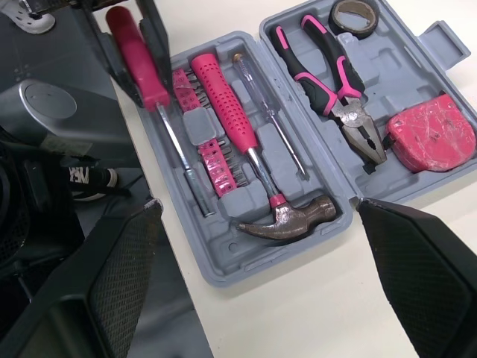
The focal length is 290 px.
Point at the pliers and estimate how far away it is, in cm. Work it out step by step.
Position in the image: (355, 122)
Edges: (310, 106), (358, 77)
Span in pixels = sqrt((358 - 310)^2 + (106 - 77)^2) = 56 px
True span: about 4.9 cm
Distance = focal length * true span / span in pixels = 290 * 4.9 / 56 = 25.4 cm
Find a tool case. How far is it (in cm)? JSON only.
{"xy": [401, 67], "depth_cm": 25.8}
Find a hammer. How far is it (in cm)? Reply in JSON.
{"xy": [294, 223], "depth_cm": 21.7}
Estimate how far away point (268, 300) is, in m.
0.220
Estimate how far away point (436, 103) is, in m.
0.237
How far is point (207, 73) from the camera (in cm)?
25.8
